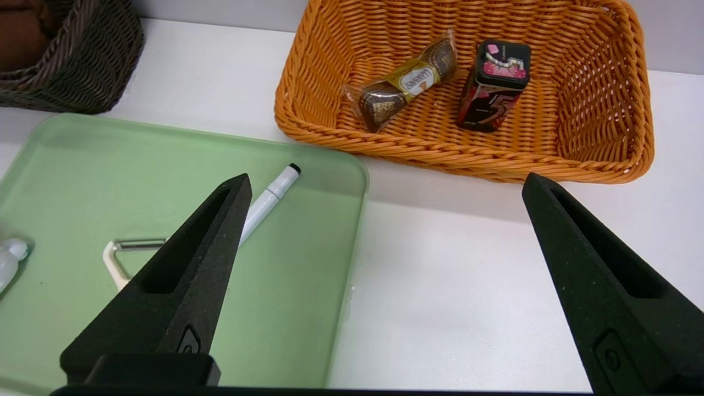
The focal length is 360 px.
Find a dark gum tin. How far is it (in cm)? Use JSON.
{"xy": [495, 82], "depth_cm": 29.6}
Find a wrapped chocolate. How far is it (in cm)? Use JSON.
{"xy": [404, 82], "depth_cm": 34.9}
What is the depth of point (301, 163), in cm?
37.4
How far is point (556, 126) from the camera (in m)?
0.365
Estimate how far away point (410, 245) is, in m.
0.342
